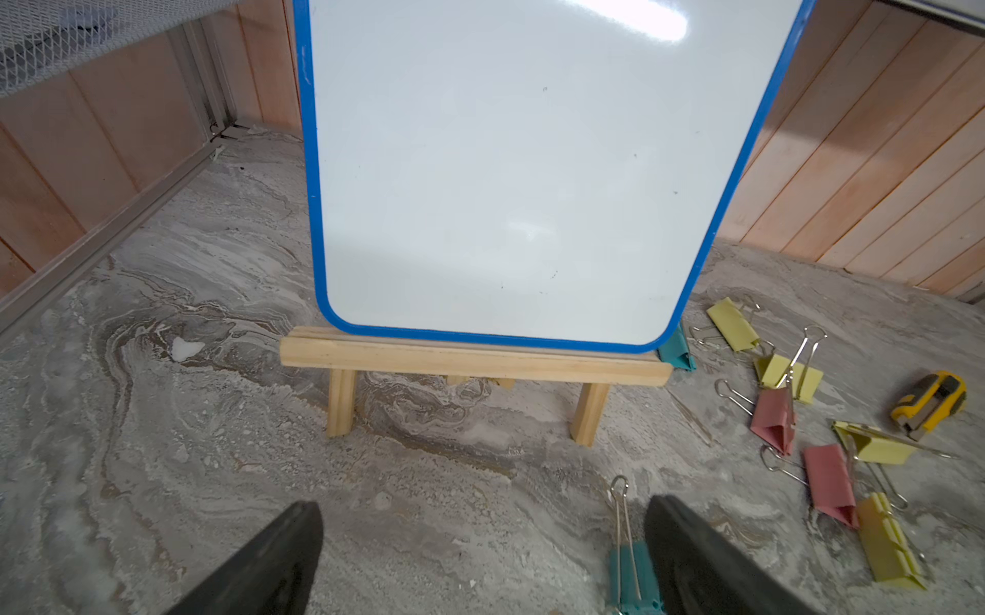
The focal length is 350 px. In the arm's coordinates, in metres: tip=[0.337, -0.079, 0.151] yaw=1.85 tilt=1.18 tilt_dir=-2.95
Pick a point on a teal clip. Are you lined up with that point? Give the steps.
Teal clip: pixel (635, 574)
Going straight down, the gripper lands at: (436, 571)
Offset right in the image ≈ 0.108 m
Offset up in the image ≈ -0.003 m
Image right, in the arm's axes = (cos(yaw), sin(yaw)) = (cos(1.85), sin(1.85)) = (-0.276, 0.961)
Image up, in the arm's axes = (-sin(yaw), cos(yaw)) = (-0.961, -0.276)
Move = offset right × image right + offset up × image up = 0.108 × (-0.276, 0.961) + (-0.003) × (-0.961, -0.276) = (-0.027, 0.105) m
New position = tip + move = (0.337, -0.079) + (-0.027, 0.105) = (0.310, 0.026) m
Length of the move = √((-0.027)² + 0.105²) = 0.108 m
Lined up (within 0.02 m)? 0.108 ≥ 0.02, so no
